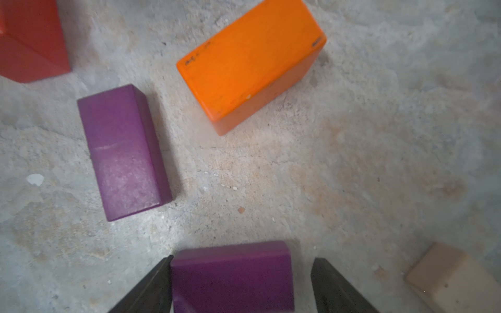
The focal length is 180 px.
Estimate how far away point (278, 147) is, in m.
0.103
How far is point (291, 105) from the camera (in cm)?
10.4
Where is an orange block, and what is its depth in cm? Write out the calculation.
Position in the image: (252, 62)
Edge pixels: (197, 100), (314, 18)
Size in pixels = sqrt((314 - 197)^2 + (100 - 18)^2) = 143 px
True size ≈ 5.9 cm
Depth = focal length * true size / size in pixels = 180 * 5.9 / 143 = 7.4 cm
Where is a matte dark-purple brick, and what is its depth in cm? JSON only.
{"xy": [233, 278], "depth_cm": 8.6}
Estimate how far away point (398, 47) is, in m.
0.107
